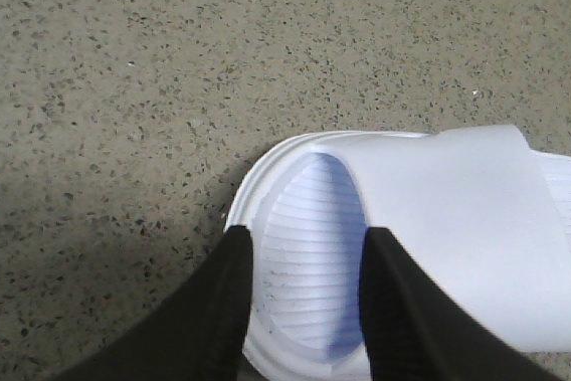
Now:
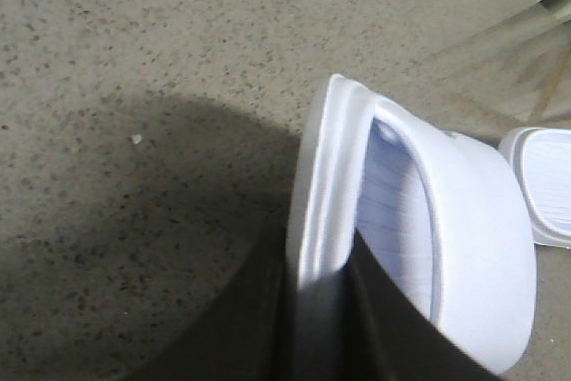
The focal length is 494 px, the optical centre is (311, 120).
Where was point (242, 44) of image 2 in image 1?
[305, 23]
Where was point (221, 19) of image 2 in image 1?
[280, 3]
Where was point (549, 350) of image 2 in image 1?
out of view
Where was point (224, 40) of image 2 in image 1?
[284, 22]
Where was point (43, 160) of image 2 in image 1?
[107, 148]
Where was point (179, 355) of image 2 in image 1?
on the gripper
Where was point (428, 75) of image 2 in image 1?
[559, 21]
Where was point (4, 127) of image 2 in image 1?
[72, 123]
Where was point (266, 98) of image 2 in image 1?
[335, 71]
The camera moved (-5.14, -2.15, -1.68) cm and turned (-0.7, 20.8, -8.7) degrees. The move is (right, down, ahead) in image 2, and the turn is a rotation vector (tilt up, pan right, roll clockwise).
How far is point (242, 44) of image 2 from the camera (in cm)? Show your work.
Match in image 1: (305, 23)
Lens distortion: small
Corrected for the turn = (305, 23) rotated by (0.7, -20.8, 8.7) degrees = (134, -4)
Parallax in x = 134 - 242 = -108 px
Pixels from centre = 134 - 311 = -177 px
Depth = (focal length * move right - pixels from centre * move ahead) / parallax = (494 * (-5.14) - (-177) * (-1.68)) / (-108) = (-2539.16 - 297.36) / (-108) = -2836.52 / (-108) = 26.3 cm
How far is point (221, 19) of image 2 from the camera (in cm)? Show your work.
Match in image 1: (280, 3)
Lens distortion: small
Corrected for the turn = (280, 3) rotated by (0.7, -20.8, 8.7) degrees = (109, -32)
Parallax in x = 109 - 221 = -112 px
Pixels from centre = 109 - 311 = -202 px
Depth = (focal length * move right - pixels from centre * move ahead) / parallax = (494 * (-5.14) - (-202) * (-1.68)) / (-112) = (-2539.16 - 339.36) / (-112) = -2878.52 / (-112) = 25.7 cm
